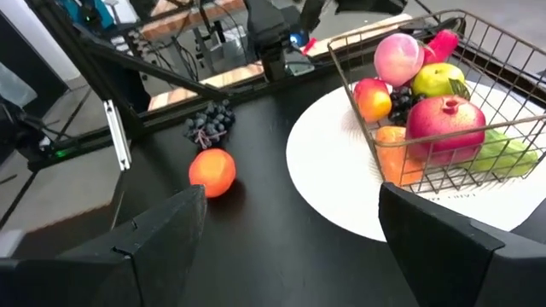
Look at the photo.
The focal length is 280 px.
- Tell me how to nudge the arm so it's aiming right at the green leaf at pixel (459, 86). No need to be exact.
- right by 254 mm and up by 5 mm
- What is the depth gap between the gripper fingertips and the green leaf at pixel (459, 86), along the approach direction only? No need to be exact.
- 299 mm
